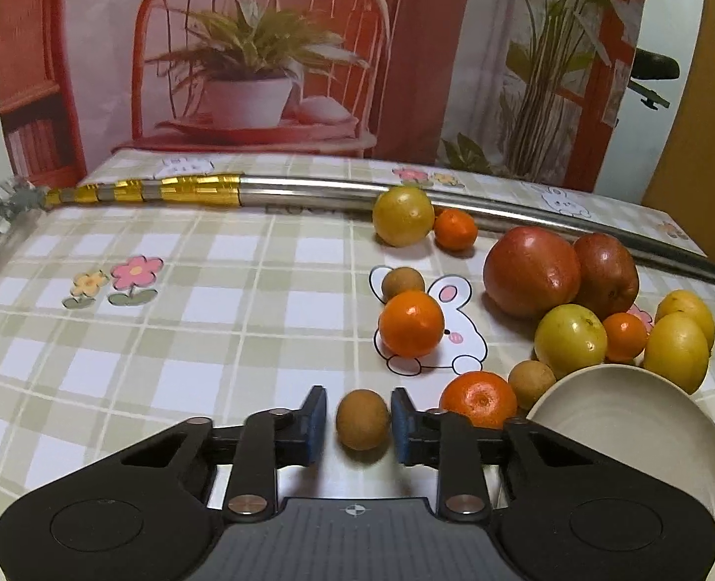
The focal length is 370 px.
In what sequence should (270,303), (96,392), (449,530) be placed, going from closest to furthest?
(449,530)
(96,392)
(270,303)

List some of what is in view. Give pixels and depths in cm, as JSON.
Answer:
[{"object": "checked tablecloth", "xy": [190, 319], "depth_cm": 21.3}, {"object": "pale bowl", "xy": [611, 418], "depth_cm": 17.2}, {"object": "small brown fruit", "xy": [362, 419], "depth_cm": 15.1}]

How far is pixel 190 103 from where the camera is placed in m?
0.506

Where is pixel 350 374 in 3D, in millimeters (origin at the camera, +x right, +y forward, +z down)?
(-4, 197, 45)

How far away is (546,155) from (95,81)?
83.7 cm

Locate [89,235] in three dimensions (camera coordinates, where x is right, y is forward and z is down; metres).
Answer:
(-0.239, 0.267, -0.052)

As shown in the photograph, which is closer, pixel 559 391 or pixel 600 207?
pixel 559 391

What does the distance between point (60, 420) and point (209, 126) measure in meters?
0.531

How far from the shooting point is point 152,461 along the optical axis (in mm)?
74

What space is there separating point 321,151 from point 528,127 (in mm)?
389

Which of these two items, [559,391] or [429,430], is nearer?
[429,430]

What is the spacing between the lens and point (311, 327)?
0.720 ft

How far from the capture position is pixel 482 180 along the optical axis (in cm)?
43.1

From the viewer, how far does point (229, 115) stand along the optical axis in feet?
1.756

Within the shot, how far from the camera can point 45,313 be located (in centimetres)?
19.6

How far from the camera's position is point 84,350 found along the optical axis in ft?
0.595

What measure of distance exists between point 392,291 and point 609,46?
714 millimetres

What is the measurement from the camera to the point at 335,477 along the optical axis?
0.152m
